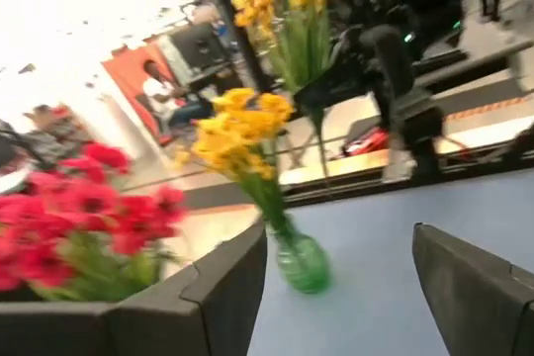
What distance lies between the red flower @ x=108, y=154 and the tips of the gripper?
0.231 meters

